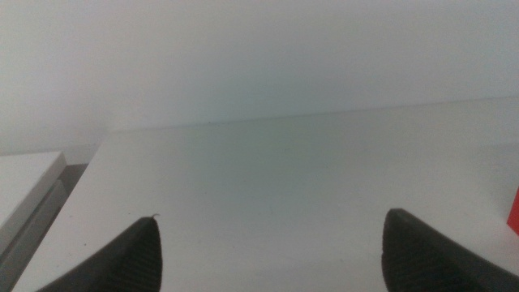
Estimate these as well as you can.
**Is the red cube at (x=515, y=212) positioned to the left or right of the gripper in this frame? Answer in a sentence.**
The answer is right.

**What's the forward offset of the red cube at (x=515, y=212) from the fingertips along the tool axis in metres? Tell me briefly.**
About 0.216m along the axis.

